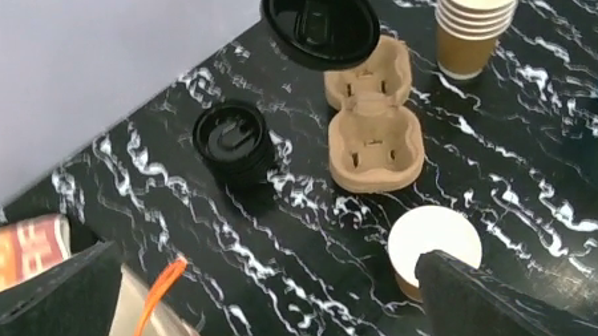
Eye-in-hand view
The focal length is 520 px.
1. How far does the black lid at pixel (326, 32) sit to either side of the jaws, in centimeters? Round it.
right by 4
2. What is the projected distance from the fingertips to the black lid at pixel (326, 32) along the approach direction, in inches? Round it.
10
